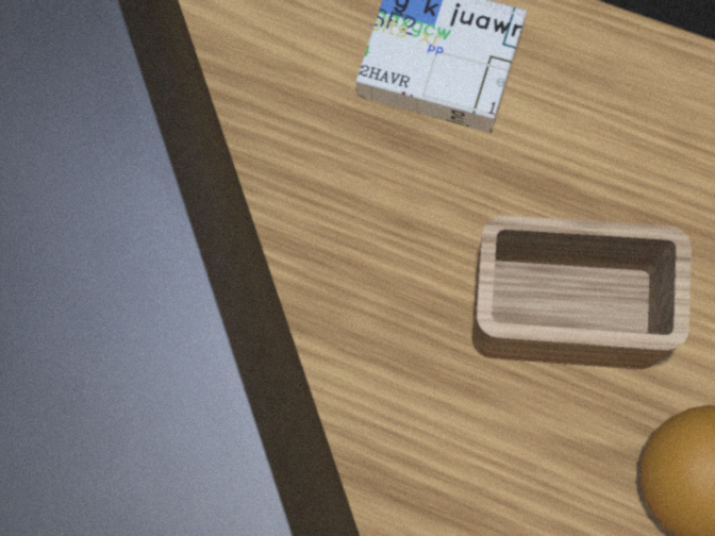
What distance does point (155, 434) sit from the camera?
35.6 cm

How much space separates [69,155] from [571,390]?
1.198 feet

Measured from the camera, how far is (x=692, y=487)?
1.892 ft

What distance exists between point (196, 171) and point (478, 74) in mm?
266

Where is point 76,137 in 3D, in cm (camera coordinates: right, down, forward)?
(-9.2, -4.2, 37.8)

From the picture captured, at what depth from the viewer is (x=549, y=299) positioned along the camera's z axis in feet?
2.173

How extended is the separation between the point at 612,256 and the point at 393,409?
0.487ft

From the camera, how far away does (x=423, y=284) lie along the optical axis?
672 millimetres

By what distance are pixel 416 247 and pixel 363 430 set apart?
11.0 cm

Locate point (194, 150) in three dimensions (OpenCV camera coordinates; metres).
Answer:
(-0.066, -0.048, 0.471)

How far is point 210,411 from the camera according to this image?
35.7cm

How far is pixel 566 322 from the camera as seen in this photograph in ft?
2.162

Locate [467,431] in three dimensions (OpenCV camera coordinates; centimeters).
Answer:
(6.2, 9.1, 65.3)

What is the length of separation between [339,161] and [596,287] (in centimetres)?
16.6

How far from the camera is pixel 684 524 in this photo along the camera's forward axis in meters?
0.584

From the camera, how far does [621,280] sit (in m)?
0.662

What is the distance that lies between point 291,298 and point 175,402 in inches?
12.55

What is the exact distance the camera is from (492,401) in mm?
655
